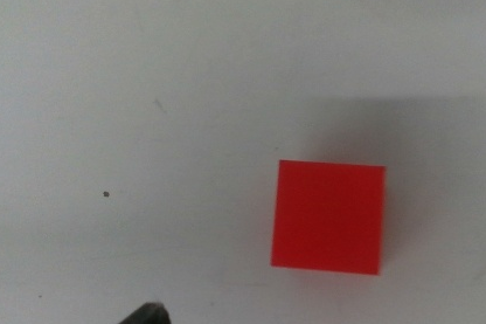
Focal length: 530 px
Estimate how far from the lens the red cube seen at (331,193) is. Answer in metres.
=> About 0.239 m.
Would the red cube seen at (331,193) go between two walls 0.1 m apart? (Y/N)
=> Y.
